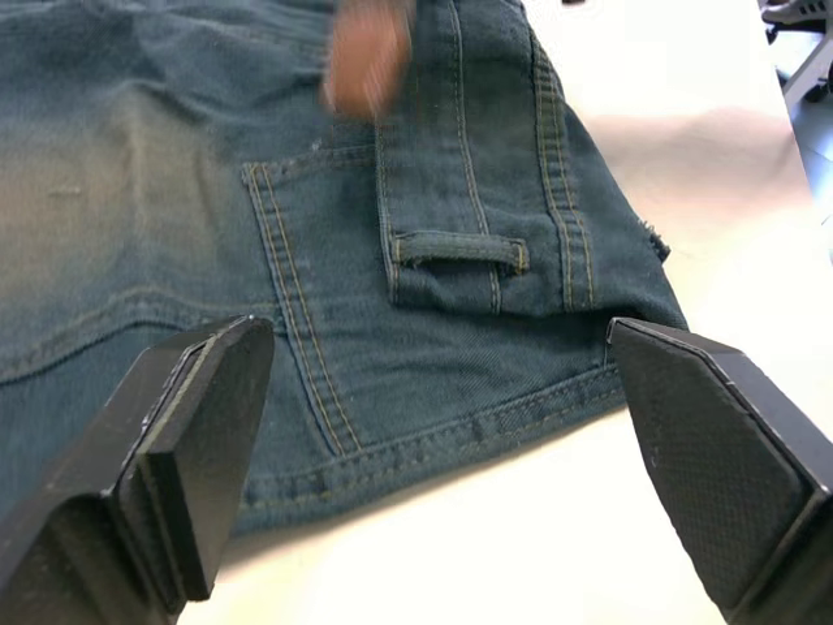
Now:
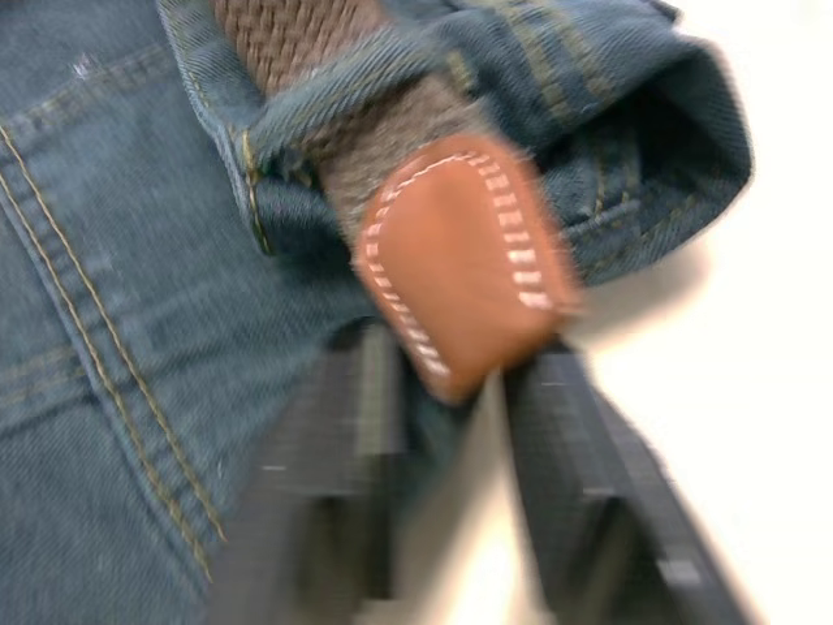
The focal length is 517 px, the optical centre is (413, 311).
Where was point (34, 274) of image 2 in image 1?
[264, 256]
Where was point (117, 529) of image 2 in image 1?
[281, 410]
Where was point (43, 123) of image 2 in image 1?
[287, 172]
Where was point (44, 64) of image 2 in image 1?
[295, 137]
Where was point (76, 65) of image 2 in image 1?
[314, 144]
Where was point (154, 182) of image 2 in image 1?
[345, 229]
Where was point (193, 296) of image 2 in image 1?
[354, 300]
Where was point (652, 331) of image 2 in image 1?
[609, 414]
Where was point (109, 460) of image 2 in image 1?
[285, 373]
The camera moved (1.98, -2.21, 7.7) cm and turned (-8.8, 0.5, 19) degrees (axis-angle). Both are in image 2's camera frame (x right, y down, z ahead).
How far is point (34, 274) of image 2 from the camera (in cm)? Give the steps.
Match in image 1: (264, 256)
Lens distortion: small
Corrected for the turn = (264, 256) rotated by (8.8, -0.5, -19) degrees = (233, 229)
Parallax in x = 233 - 34 = 199 px
Pixels from centre = 233 - 413 = -180 px
Depth = (focal length * move right - pixels from centre * move ahead) / parallax = (517 * 1.98 - (-180) * 7.7) / 199 = (1023.66 - (-1386)) / 199 = 2409.66 / 199 = 12.1 cm
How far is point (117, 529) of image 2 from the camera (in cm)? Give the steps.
Match in image 1: (281, 410)
Lens distortion: small
Corrected for the turn = (281, 410) rotated by (8.8, -0.5, -19) degrees = (305, 368)
Parallax in x = 305 - 117 = 188 px
Pixels from centre = 305 - 413 = -108 px
Depth = (focal length * move right - pixels from centre * move ahead) / parallax = (517 * 1.98 - (-108) * 7.7) / 188 = (1023.66 - (-831.6)) / 188 = 1855.26 / 188 = 9.9 cm
